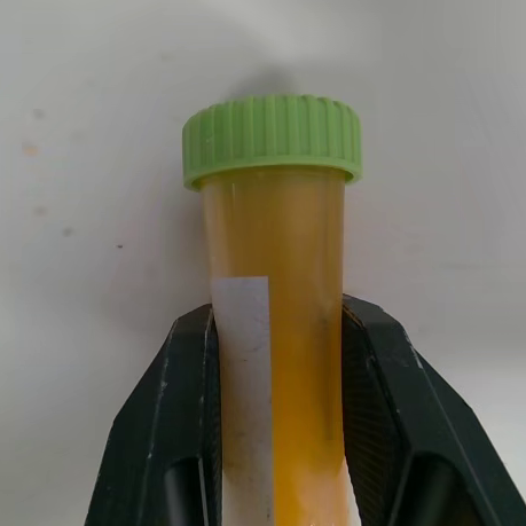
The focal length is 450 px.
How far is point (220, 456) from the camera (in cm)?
7.9
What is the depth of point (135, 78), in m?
0.103
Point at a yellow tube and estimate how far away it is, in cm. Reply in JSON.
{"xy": [272, 218], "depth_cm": 7.7}
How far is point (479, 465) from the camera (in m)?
0.059
